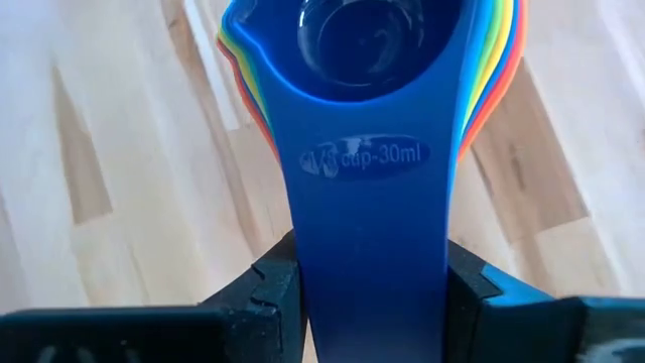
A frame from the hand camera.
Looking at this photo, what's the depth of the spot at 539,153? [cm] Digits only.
18
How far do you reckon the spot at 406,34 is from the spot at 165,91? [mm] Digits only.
187
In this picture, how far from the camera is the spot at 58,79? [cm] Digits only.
23
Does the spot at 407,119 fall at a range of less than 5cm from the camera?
no
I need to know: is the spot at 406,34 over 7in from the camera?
no
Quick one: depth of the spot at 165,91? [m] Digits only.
0.21
